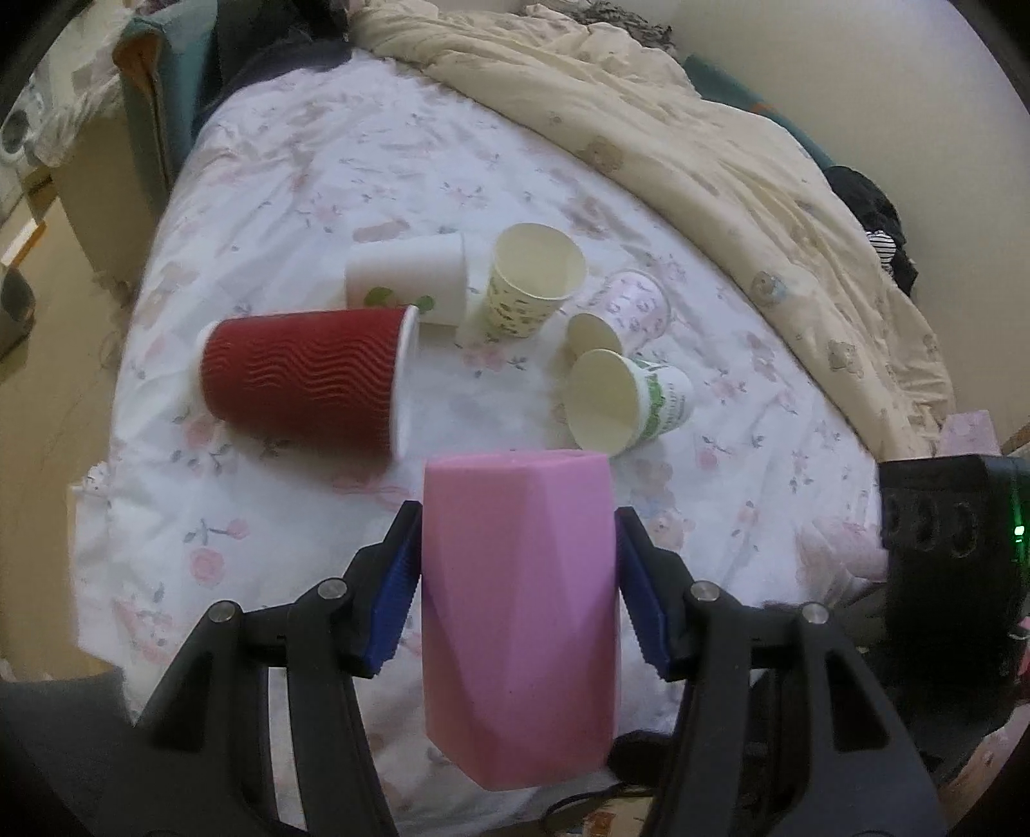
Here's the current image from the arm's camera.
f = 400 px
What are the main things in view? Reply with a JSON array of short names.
["red ribbed cup", "small paper cups", "pink faceted object", "floral bedsheet", "beige quilt", "black gripper"]

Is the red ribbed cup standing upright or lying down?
Lying on its side

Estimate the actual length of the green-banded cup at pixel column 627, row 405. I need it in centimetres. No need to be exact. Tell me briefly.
Along its longest axis, the green-banded cup at pixel column 627, row 405 measures 10 cm.

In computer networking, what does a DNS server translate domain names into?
IP addresses

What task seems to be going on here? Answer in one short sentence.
A gripper is holding a pink faceted object above a bed with several cups on it.

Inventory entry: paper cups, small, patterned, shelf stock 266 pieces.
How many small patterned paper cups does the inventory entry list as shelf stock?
The entry lists 266 pieces.

